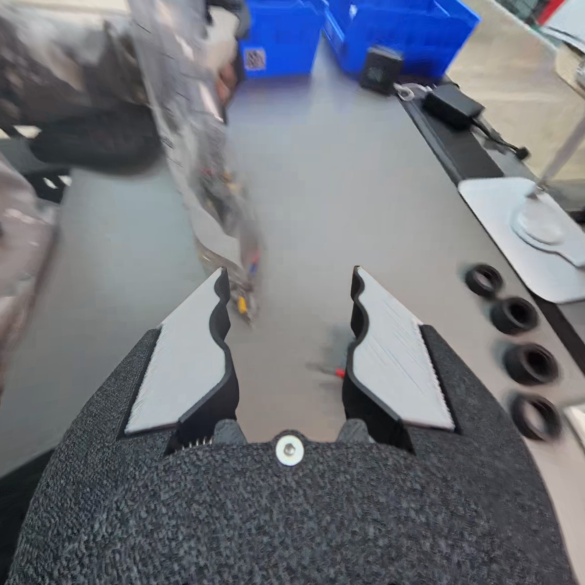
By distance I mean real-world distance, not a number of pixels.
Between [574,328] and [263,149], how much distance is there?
19.51 inches

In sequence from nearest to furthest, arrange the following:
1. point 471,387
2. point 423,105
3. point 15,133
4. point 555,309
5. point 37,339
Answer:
point 471,387 < point 37,339 < point 555,309 < point 15,133 < point 423,105

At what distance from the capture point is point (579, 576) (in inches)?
7.66

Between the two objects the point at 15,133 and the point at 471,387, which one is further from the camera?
the point at 15,133

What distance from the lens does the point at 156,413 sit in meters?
0.062

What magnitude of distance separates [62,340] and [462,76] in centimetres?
337.0

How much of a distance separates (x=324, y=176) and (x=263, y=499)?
0.411 meters

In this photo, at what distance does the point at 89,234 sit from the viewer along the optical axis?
294mm

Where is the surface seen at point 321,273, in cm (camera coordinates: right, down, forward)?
(3.6, -2.3, 30.4)

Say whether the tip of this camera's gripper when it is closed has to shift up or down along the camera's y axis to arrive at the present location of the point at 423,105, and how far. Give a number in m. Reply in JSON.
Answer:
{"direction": "up", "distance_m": 0.385}

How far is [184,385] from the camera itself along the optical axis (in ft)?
0.227

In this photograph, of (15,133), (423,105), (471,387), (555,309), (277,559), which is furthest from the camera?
(423,105)

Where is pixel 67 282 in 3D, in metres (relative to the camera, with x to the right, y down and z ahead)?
(-0.242, -0.011, 0.264)

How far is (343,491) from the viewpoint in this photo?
46 millimetres

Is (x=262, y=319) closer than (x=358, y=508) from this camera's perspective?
No

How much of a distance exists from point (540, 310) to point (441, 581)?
40.4 cm

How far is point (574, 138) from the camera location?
0.323 m

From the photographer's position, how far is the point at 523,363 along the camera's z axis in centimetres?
25.2

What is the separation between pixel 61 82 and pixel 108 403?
18.58 inches

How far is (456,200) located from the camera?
0.396m

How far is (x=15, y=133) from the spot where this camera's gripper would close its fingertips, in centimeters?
60.4

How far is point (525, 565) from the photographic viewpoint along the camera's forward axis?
0.130ft

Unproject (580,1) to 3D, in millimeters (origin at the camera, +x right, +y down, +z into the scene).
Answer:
(349, -353, 298)

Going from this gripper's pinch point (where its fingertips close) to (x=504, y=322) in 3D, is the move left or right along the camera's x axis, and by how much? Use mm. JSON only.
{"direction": "right", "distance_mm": 244}

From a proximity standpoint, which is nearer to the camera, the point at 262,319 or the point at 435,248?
the point at 262,319

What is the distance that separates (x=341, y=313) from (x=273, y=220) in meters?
0.157

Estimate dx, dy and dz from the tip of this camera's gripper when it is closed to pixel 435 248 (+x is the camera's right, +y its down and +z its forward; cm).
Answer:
(19.9, -4.7, 19.0)
